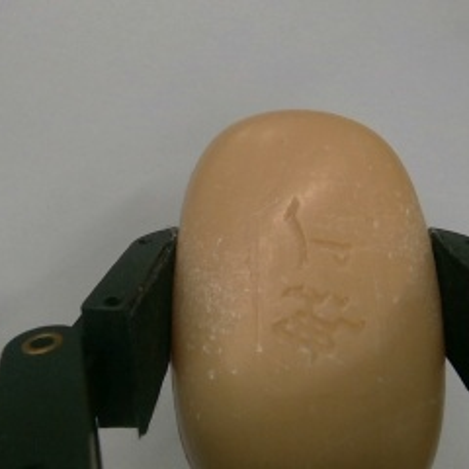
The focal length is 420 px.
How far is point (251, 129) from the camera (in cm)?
9.4
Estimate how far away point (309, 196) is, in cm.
8.2
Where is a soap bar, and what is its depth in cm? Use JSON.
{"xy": [307, 350], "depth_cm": 7.2}
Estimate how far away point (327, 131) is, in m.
0.091
